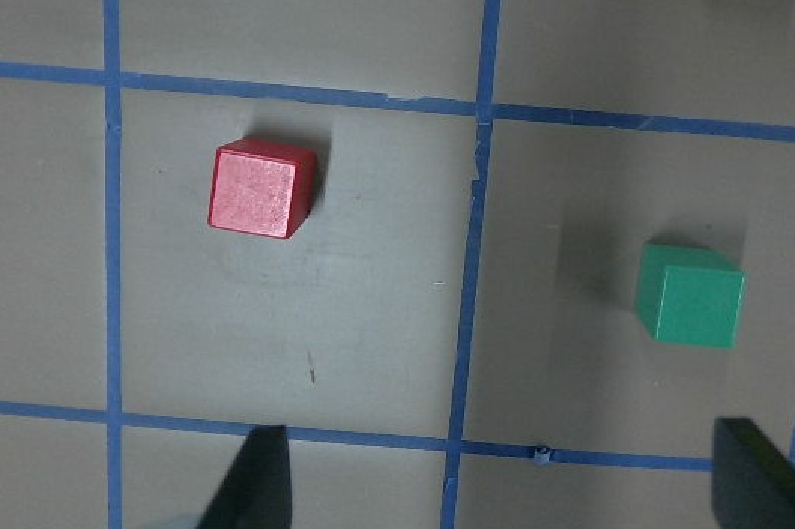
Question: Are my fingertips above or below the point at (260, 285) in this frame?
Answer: below

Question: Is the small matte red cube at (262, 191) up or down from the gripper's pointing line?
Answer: up

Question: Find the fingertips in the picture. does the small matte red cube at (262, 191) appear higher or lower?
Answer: higher

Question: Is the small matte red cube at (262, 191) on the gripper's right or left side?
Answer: left

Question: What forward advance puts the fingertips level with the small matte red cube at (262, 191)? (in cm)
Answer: 24.9

